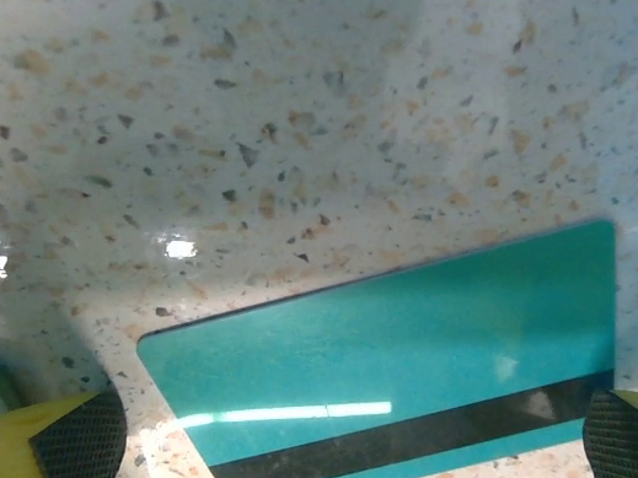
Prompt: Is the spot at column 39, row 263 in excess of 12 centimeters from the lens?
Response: No.

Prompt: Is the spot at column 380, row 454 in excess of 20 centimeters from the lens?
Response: No.

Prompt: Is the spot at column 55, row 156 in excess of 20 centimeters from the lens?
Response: No.

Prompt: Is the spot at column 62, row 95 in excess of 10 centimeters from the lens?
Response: No.

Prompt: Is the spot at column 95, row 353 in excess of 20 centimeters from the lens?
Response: No.

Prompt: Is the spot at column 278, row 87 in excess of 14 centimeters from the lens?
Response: No.

